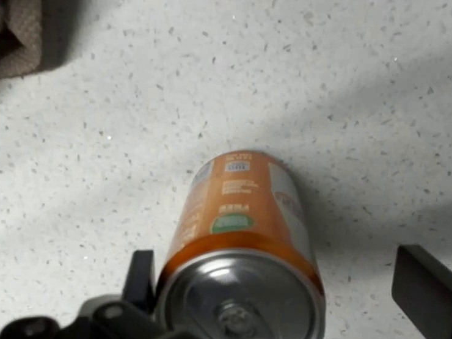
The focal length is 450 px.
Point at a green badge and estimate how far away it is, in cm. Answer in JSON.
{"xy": [234, 222], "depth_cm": 14.7}
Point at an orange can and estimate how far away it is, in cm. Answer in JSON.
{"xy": [239, 286], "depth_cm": 13.7}
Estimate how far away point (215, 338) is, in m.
0.144
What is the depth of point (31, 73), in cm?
22.3
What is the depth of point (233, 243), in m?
0.136
